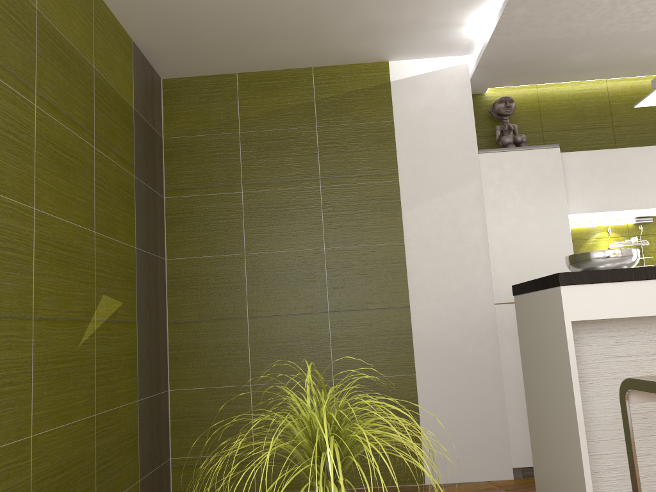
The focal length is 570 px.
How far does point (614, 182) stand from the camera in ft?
12.6

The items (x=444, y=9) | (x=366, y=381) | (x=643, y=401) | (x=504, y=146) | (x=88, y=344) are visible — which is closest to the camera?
(x=643, y=401)

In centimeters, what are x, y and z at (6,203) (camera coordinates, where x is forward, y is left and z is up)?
(199, 113, 15)

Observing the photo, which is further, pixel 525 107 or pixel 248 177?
pixel 525 107

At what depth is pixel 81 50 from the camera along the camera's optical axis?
8.77 ft

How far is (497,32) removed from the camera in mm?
3415

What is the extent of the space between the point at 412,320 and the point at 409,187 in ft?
2.85

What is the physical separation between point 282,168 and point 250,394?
4.85 feet

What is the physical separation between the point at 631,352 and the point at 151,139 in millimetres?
2915

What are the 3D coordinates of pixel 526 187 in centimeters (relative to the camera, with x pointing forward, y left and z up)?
(371, -130, 38)

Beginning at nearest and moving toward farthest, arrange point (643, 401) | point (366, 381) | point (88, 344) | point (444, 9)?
point (643, 401) → point (88, 344) → point (444, 9) → point (366, 381)

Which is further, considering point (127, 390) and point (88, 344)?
point (127, 390)

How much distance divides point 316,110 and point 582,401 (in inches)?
95.4

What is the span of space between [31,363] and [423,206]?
2.47 metres

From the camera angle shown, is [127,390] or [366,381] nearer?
[127,390]

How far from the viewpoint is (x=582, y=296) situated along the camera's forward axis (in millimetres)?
2273

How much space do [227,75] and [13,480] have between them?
2808 mm

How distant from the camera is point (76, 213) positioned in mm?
2511

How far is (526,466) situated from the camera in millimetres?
3461

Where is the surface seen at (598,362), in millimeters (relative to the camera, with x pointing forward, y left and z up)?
(2430, -1158, -500)

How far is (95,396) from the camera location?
8.42 feet

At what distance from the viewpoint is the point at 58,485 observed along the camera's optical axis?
2201 millimetres

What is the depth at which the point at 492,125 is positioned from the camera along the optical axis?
4264 mm
